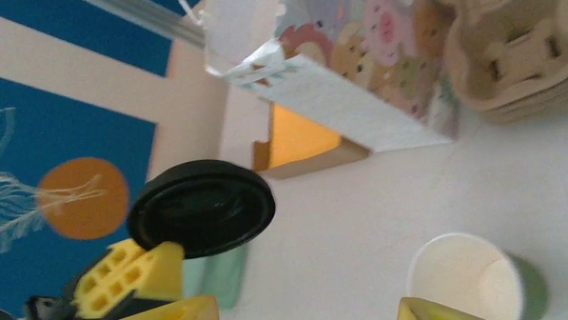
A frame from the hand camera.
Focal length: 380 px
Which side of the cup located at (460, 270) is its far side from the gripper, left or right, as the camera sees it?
Right.
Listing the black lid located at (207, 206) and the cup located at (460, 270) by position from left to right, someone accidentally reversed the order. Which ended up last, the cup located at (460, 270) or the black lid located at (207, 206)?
The black lid.
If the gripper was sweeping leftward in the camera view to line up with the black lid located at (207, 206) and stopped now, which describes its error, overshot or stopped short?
Stopped short.
